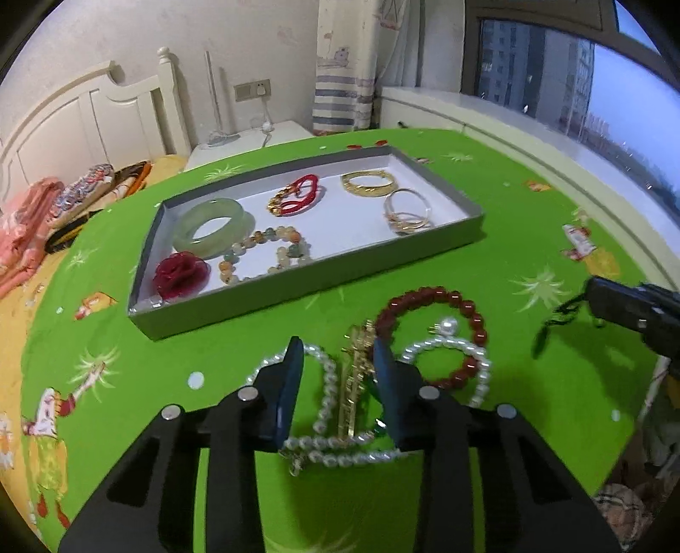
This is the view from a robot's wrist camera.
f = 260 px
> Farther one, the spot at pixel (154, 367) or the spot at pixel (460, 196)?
The spot at pixel (460, 196).
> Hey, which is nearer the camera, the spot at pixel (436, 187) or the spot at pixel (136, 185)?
The spot at pixel (436, 187).
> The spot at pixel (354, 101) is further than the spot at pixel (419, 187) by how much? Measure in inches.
~22.6in.
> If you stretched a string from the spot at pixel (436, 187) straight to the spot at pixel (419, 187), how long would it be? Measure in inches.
~1.1in.
